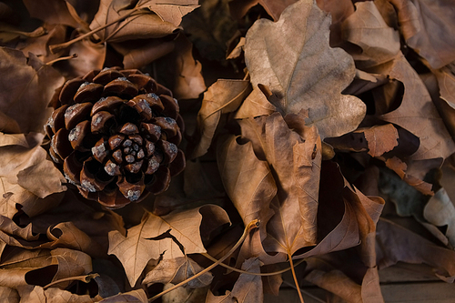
Judging from the image, how far is the dry leaf at pixel (288, 178) from the pale tan leaf at pixel (215, 108)? Reply in plain English. The actual distance between the dry leaf at pixel (288, 178) and the pale tan leaf at pixel (215, 108) is close to 2.4in.
What distance is there between the pine cone at pixel (116, 136) and the leaf stem at pixel (214, 265)? Reply in plain English. The distance separating the pine cone at pixel (116, 136) and the leaf stem at pixel (214, 265) is roughly 3.7in.
If I'm looking through this camera, how far away is the leaf stem at pixel (214, 265)? Reply in plain English. The leaf stem at pixel (214, 265) is at a depth of 14.2in.
How far back from the lens is the dry leaf at pixel (288, 178)? Reply in plain English. The distance from the camera to the dry leaf at pixel (288, 178) comes out to 14.5in.
Estimate depth: the curled dry leaf at pixel (163, 237). Reply in plain English. The depth of the curled dry leaf at pixel (163, 237) is 14.7in.
